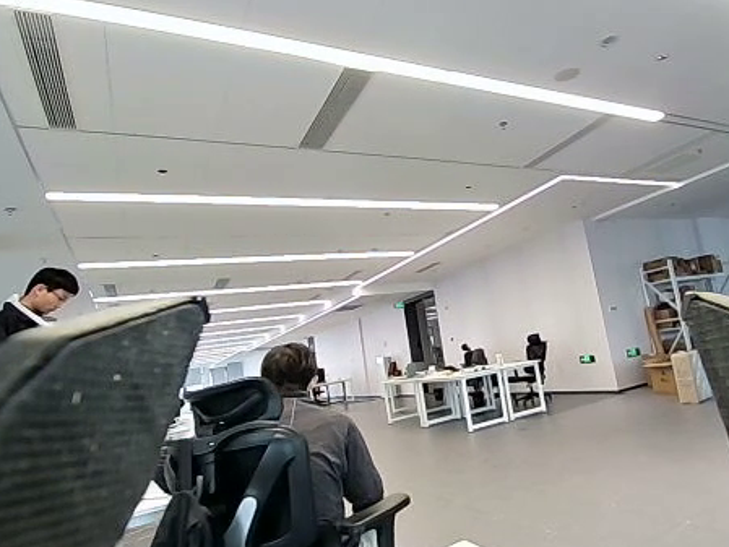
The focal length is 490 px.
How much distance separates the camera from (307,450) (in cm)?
129.0

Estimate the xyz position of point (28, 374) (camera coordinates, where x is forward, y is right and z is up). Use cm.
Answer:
(6.3, -3.8, -1.2)

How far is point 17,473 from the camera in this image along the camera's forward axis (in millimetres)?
61

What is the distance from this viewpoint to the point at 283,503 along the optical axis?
48.67 inches

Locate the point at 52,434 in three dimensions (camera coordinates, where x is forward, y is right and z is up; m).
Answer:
(0.065, -0.037, -0.019)

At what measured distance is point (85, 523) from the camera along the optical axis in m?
0.07

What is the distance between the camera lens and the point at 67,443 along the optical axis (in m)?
0.07

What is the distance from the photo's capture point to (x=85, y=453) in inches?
2.77

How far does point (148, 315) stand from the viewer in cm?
8.4

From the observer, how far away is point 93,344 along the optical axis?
72 millimetres

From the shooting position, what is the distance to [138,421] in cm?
8.1

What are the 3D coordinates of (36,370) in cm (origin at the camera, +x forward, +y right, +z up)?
(6.4, -3.8, -1.1)
